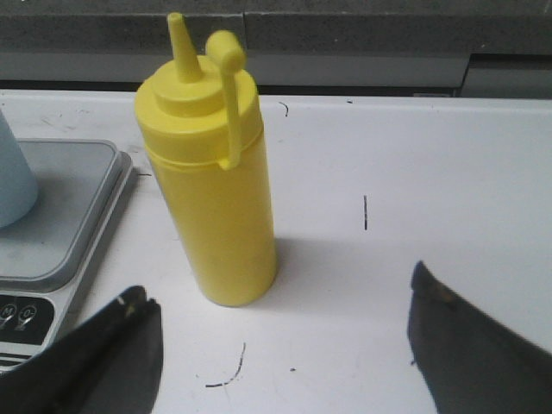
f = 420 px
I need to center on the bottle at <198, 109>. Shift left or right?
Left.
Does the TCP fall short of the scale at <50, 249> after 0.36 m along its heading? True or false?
False.
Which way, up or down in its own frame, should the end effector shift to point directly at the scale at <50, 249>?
Down.
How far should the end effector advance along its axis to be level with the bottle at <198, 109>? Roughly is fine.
Roughly 0.09 m.
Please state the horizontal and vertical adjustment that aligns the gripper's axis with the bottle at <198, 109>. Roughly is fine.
0.04 m left; 0.04 m up.
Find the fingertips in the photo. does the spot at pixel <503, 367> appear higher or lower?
Lower.
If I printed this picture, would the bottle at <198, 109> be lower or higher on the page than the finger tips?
Higher.
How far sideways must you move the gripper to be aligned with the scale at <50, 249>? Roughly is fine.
0.16 m left.
